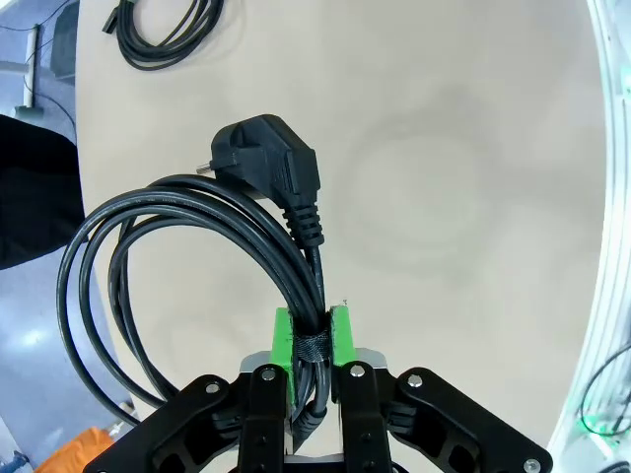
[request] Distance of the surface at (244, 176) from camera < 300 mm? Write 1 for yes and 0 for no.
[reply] 1
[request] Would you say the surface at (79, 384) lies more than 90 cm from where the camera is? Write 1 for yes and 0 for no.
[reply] 1
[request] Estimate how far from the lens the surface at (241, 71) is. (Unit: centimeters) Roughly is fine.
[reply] 31 cm
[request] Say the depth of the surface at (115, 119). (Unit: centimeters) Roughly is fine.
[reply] 34 cm
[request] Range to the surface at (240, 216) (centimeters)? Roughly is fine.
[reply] 13 cm
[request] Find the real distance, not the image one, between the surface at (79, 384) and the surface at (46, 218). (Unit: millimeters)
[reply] 1610 mm
